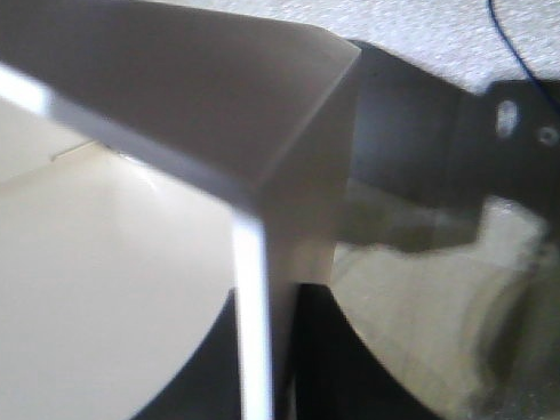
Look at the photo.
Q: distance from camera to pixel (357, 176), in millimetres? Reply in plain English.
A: The estimated depth of pixel (357, 176) from the camera is 704 millimetres.
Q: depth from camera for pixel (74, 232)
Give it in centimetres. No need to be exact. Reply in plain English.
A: The camera is separated from pixel (74, 232) by 45 centimetres.
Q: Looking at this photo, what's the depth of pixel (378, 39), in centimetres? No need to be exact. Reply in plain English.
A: The camera sees pixel (378, 39) at a depth of 65 centimetres.
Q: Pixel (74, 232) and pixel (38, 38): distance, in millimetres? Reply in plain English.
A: The actual distance between pixel (74, 232) and pixel (38, 38) is close to 351 millimetres.
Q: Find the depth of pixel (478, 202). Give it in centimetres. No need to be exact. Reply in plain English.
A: Pixel (478, 202) is at a depth of 68 centimetres.
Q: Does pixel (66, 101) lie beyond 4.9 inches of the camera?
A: No.
